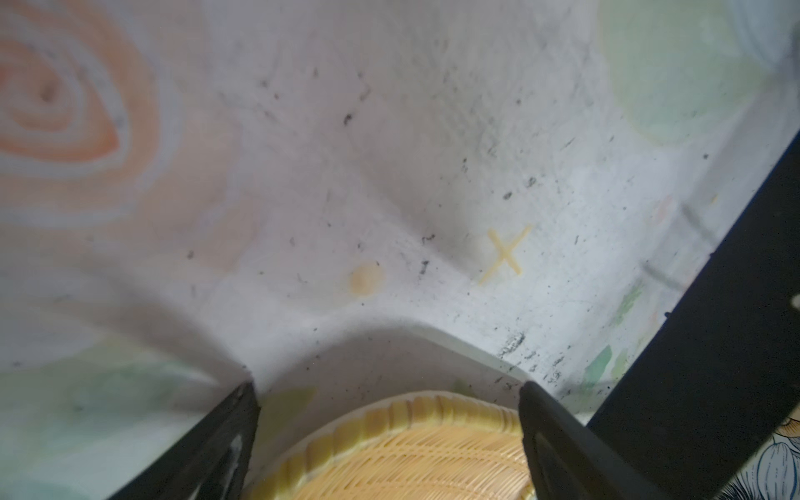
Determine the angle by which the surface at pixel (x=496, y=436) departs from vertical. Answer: 85°.
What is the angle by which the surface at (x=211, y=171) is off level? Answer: 0°.
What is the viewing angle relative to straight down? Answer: 37°.
